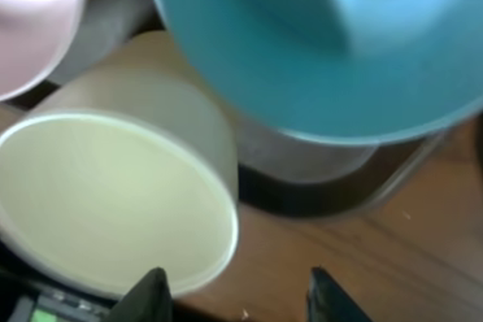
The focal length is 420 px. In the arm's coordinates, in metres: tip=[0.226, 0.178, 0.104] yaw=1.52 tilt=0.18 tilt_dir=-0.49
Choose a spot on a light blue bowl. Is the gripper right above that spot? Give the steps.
Light blue bowl: pixel (335, 98)
Spot straight below the gripper: (241, 207)
Offset right in the picture: about 0.032 m
Offset up in the picture: about 0.009 m
Picture right, in the arm's axes = (cos(yaw), sin(yaw)) = (cos(1.52), sin(1.52)) = (0.051, 0.999)
Picture up, in the arm's axes = (-sin(yaw), cos(yaw)) = (-0.999, 0.051)
Move = offset right * picture right + offset up * picture up = 0.032 * (0.051, 0.999) + 0.009 * (-0.999, 0.051) = (-0.007, 0.032) m
Target = tip + move = (0.226, 0.178) + (-0.007, 0.032) = (0.219, 0.210) m
Length of the move = sqrt((-0.007)^2 + 0.032^2) = 0.033 m
Lined up (within 0.02 m)? 0.033 >= 0.02, so no
